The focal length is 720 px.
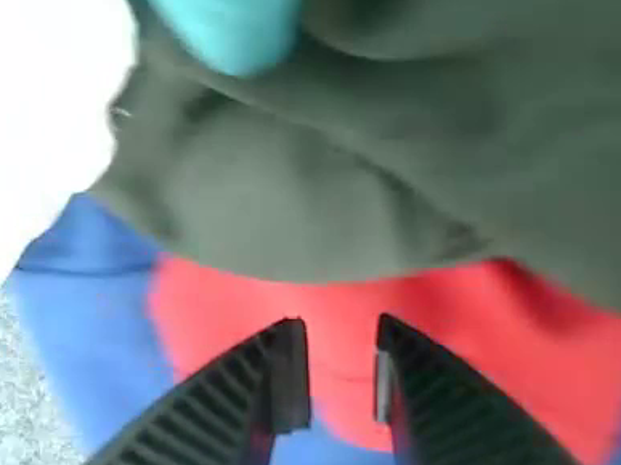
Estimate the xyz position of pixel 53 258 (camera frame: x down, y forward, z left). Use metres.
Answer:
(0.007, 0.192, 0.066)

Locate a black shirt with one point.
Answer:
[562,72]

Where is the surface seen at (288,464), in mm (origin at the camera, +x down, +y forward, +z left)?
(69, 217, 7)

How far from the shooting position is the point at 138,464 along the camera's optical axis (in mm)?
93

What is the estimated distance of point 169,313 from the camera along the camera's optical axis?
7.59 inches

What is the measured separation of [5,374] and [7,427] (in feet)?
0.060

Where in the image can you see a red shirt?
[530,331]

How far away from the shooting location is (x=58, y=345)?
203 millimetres

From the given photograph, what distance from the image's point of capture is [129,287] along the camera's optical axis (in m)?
0.196

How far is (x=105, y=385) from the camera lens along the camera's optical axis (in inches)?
8.20

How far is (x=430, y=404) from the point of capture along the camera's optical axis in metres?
0.103

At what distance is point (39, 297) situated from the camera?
19.7 cm

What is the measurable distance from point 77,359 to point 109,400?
0.015 metres

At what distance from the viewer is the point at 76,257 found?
192 mm
